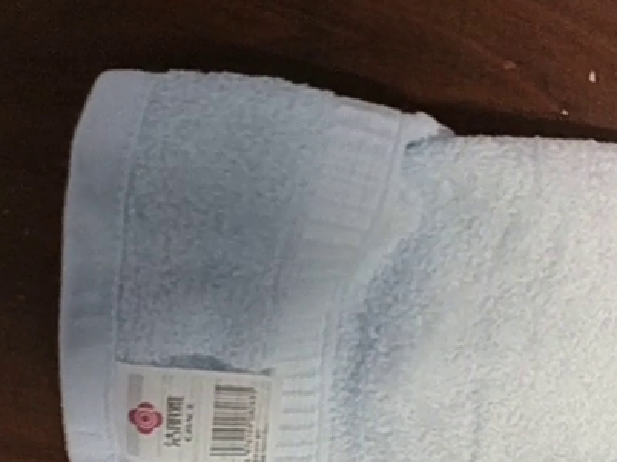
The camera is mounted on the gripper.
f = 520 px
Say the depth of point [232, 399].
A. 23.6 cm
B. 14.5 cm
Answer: B.
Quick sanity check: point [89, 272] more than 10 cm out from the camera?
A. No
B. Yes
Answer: B.
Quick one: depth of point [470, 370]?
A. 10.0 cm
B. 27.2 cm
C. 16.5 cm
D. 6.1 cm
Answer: C.
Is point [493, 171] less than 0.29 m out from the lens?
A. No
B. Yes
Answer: B.
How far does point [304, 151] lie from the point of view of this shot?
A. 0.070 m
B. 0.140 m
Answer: B.
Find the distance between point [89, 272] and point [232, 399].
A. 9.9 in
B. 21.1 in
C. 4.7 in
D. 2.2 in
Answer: D.
